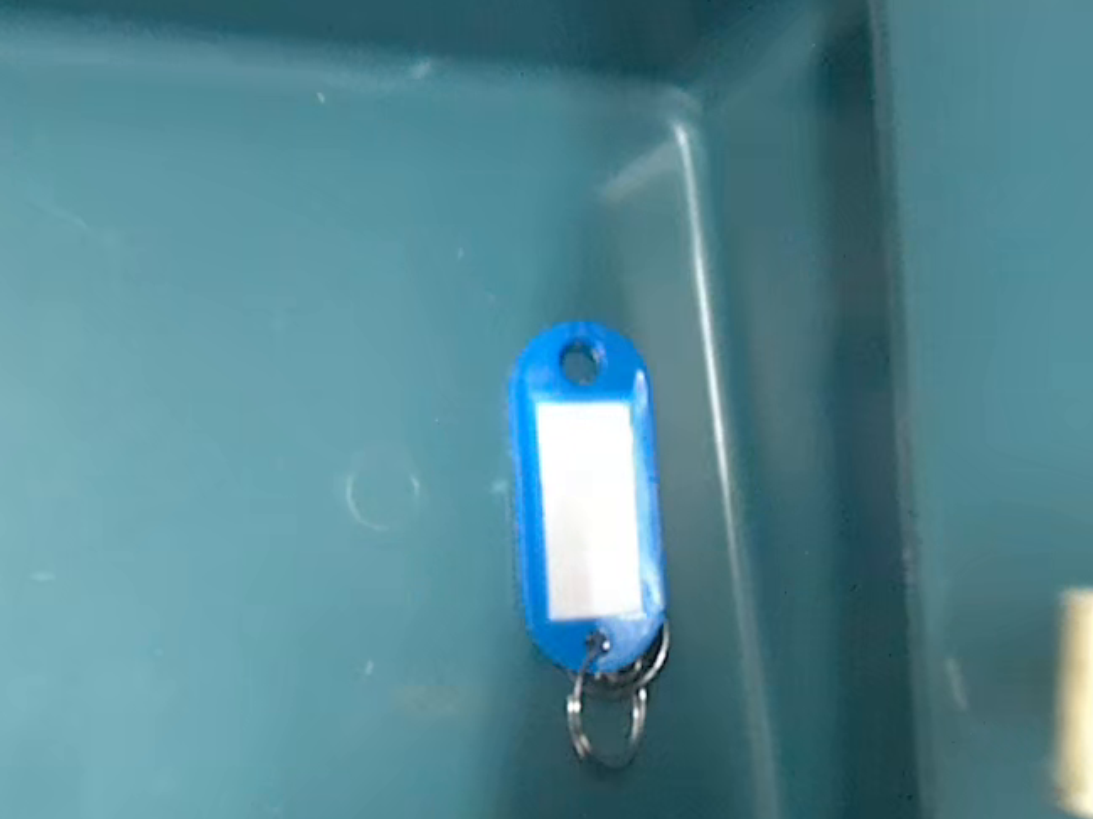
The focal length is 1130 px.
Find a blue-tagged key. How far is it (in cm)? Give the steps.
Position in the image: (583, 403)
Endpoints: (518, 551), (660, 540)
Apparent size = sqrt((660 - 518)^2 + (551 - 540)^2) = 142 px
True size: about 2.4 cm
Depth = focal length * true size / apparent size = 1130 * 2.4 / 142 = 19.1 cm
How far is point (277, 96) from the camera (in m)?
0.17
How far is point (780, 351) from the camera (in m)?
0.20
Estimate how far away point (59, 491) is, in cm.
14.9
